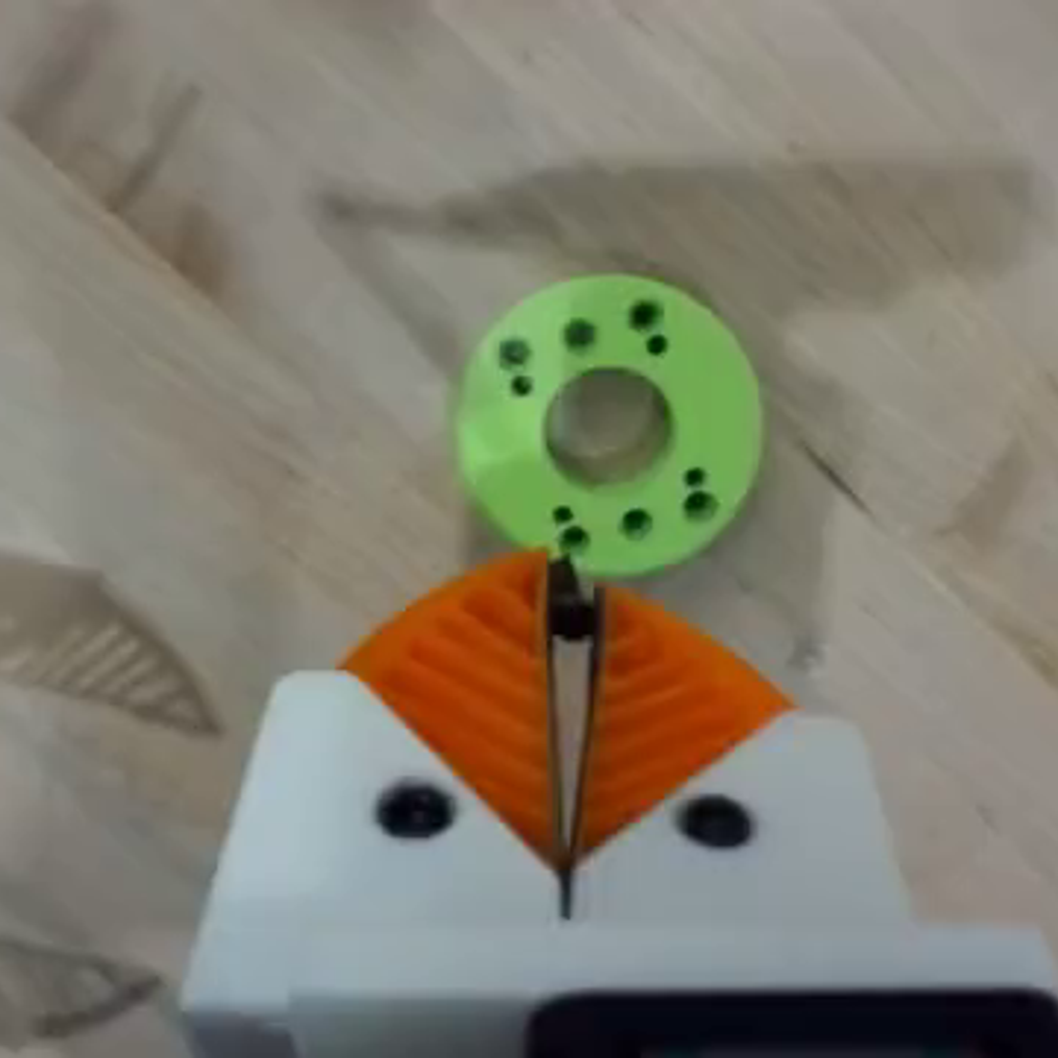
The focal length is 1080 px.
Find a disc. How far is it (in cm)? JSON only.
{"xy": [618, 327], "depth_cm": 30.1}
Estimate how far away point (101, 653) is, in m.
0.346
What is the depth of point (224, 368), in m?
0.324
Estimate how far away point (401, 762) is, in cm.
14.4
